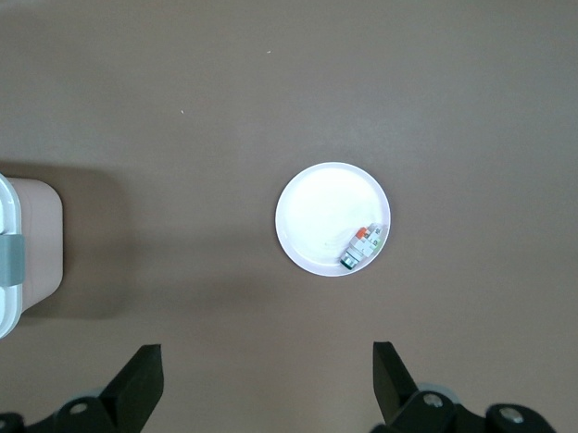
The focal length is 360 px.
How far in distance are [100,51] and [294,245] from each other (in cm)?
43.9

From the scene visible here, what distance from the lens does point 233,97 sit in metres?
0.574

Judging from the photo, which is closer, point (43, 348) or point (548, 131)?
point (548, 131)

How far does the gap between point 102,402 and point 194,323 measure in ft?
1.724

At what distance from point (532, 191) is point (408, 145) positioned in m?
0.220

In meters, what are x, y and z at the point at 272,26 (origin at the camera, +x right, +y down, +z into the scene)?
(-0.025, -0.299, 0.563)

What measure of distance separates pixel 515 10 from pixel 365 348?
0.596 metres

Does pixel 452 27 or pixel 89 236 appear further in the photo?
pixel 89 236

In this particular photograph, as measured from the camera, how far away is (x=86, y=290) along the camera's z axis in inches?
23.90

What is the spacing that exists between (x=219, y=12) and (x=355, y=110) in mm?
262

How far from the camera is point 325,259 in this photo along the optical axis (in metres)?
0.594

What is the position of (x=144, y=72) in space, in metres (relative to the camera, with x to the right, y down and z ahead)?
(-0.230, -0.230, 0.572)

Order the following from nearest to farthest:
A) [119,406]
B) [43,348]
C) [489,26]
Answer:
[119,406]
[489,26]
[43,348]

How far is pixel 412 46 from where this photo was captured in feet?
1.849

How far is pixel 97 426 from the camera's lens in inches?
3.73

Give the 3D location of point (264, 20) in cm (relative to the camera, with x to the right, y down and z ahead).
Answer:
(-3.8, -30.8, 56.2)

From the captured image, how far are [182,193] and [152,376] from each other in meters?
0.477

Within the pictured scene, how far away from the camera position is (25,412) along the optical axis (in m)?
0.628

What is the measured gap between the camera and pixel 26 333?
61.5 centimetres

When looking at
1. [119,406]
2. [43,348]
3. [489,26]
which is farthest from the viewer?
[43,348]

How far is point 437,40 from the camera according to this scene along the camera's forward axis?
562 millimetres

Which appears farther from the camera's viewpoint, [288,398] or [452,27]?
[288,398]

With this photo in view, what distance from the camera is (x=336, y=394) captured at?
62.0cm
